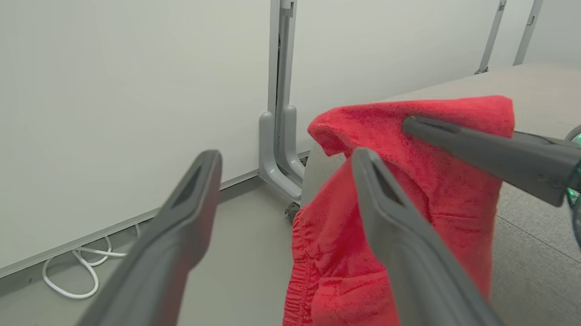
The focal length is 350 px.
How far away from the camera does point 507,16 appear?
1.325 meters

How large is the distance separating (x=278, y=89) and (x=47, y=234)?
57.4cm

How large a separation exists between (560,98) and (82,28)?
0.890 metres

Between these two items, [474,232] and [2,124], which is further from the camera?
[2,124]

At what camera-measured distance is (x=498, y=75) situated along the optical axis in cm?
86.4

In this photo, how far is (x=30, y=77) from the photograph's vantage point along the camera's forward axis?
52.9 centimetres

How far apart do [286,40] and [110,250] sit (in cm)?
62.1

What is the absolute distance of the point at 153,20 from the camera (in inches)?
23.85

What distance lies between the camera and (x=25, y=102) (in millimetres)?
540

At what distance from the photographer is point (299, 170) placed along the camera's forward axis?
970 millimetres

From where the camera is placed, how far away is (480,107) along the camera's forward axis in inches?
6.59

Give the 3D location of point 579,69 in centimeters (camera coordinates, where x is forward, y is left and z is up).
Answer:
(100.6, -89.4, 28.6)

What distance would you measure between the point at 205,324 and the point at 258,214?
0.319 m

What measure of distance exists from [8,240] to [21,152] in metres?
0.172

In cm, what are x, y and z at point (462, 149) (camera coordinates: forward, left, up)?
(16.6, -8.4, 0.7)

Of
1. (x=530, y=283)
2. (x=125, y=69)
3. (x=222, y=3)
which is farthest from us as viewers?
(x=222, y=3)

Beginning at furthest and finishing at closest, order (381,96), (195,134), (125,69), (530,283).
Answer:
(381,96) → (195,134) → (125,69) → (530,283)

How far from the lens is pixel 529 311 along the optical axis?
38.0 cm

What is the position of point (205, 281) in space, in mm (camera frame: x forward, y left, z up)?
(733, 172, -242)

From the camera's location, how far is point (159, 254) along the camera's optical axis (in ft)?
0.239

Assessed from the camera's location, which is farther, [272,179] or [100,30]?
[272,179]

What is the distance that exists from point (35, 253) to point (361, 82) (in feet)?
2.980
